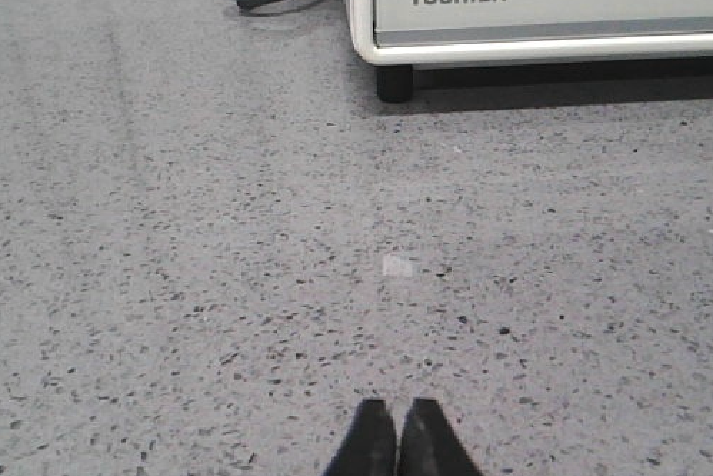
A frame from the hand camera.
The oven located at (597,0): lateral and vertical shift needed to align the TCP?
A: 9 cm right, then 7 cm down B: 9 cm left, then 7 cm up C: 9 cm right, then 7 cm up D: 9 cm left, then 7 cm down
C
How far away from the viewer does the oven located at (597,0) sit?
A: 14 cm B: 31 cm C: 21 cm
B
